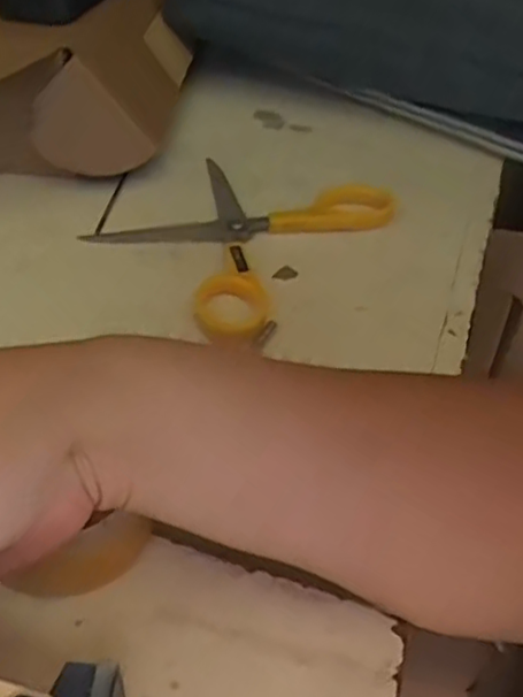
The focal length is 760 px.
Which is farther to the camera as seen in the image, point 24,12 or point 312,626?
point 24,12

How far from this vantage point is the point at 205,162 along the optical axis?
0.511 m

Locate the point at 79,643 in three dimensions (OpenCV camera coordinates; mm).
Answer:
(-64, 104, 268)

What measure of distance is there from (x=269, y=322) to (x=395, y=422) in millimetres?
142

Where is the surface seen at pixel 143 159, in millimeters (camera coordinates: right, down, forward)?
(-75, -120, 480)

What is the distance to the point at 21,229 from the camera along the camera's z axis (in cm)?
44.5

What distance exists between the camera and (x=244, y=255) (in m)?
0.434

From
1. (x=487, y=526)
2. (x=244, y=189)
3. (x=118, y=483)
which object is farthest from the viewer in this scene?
(x=244, y=189)

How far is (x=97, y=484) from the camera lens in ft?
0.737

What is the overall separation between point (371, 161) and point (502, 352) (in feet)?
1.281

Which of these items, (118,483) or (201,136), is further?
(201,136)

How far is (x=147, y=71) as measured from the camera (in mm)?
517

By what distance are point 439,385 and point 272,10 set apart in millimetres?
375

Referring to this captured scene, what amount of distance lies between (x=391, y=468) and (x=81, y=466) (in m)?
0.102

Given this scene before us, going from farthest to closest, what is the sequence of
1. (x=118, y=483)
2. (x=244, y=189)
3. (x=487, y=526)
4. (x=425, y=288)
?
1. (x=244, y=189)
2. (x=425, y=288)
3. (x=487, y=526)
4. (x=118, y=483)

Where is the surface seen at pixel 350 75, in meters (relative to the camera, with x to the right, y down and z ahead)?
(0.062, -0.192, 0.535)

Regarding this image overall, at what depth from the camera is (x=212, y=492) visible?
0.235 meters

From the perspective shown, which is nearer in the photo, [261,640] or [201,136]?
[261,640]

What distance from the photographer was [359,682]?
262 mm

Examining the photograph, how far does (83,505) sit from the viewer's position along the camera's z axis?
0.225 metres

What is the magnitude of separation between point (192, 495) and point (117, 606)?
7.2 centimetres

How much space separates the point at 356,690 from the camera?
0.855ft

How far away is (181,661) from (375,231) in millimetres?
280
